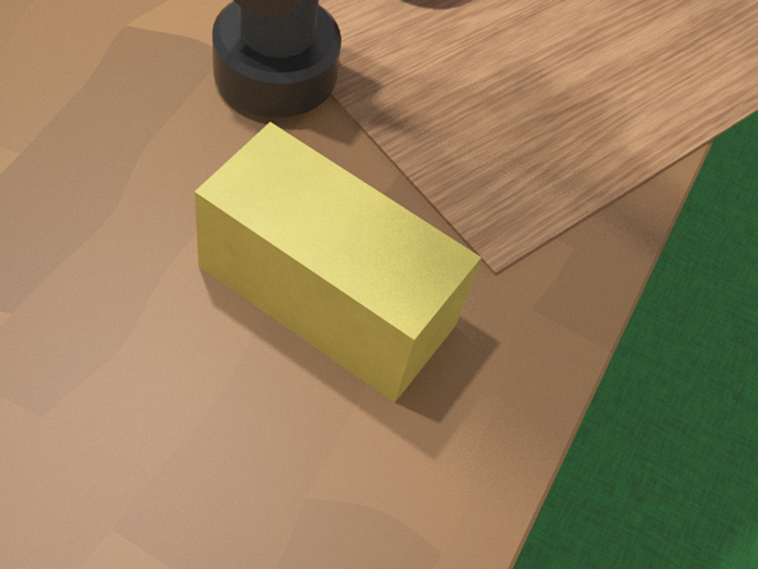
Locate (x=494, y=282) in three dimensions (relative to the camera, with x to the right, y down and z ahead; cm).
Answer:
(6.1, -0.1, 53.5)

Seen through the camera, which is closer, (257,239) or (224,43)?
(257,239)

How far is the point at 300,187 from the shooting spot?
473mm

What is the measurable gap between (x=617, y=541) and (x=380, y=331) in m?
0.781

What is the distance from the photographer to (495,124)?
0.591 m

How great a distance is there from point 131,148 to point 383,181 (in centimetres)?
13.8

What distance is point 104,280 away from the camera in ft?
1.662

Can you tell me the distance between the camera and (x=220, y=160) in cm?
55.5

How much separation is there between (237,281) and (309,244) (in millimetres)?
62

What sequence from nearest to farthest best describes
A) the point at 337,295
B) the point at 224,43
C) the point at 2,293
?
the point at 337,295 → the point at 2,293 → the point at 224,43

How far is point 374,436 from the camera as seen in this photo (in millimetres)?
480

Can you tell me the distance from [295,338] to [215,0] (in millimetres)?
239

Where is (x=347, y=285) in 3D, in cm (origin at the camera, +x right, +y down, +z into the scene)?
(-1.4, 0.0, 44.8)

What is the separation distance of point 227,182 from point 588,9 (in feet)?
0.997

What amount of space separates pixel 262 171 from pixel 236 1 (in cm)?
10.0

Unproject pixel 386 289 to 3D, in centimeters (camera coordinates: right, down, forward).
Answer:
(0.3, 0.2, 44.9)

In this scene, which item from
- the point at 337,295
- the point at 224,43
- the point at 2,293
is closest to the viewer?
the point at 337,295

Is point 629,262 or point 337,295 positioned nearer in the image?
point 337,295

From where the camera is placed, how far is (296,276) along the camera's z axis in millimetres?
462

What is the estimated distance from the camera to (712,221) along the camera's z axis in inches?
55.03

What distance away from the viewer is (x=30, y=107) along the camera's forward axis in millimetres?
559

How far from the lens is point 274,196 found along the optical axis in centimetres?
46.9
